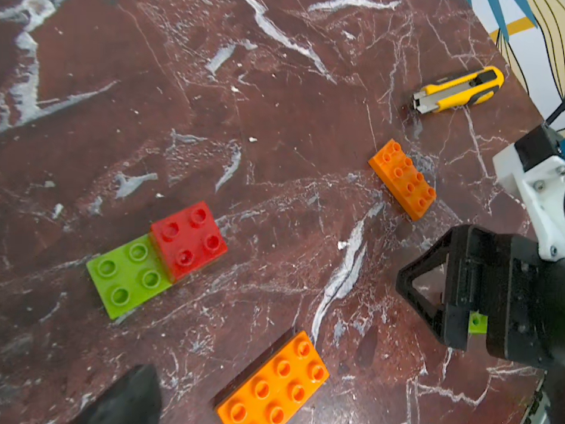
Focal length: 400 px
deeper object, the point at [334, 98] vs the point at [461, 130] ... the point at [461, 130]
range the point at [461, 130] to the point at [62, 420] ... 38.1 cm
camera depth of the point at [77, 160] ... 26.2 cm
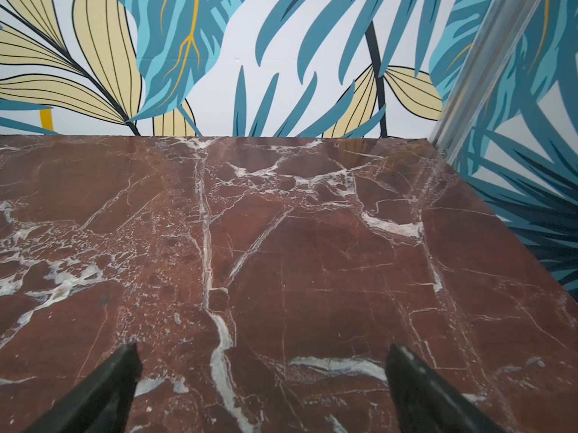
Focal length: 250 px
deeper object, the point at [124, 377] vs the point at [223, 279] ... the point at [223, 279]
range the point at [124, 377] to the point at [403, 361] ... 9.4 cm
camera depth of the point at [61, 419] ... 5.7 cm
